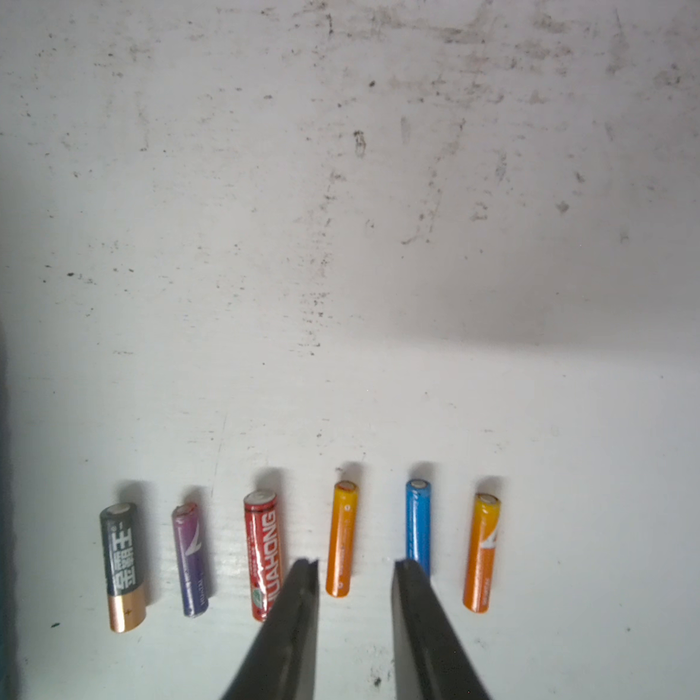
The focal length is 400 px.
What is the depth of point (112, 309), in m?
0.165
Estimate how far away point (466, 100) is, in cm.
14.7
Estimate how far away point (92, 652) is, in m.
0.182
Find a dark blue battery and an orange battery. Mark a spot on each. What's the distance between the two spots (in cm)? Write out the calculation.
Dark blue battery: pixel (187, 520), depth ~ 16.3 cm
Orange battery: pixel (484, 515), depth ~ 15.5 cm
Gap across the image ~ 11.8 cm
Depth gap = 16.3 - 15.5 = 0.8 cm
Total distance = sqrt(gap across the image**2 + depth gap**2) = sqrt(11.8**2 + 0.8**2) = 11.8 cm
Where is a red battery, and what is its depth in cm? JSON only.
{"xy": [263, 532], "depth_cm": 15.7}
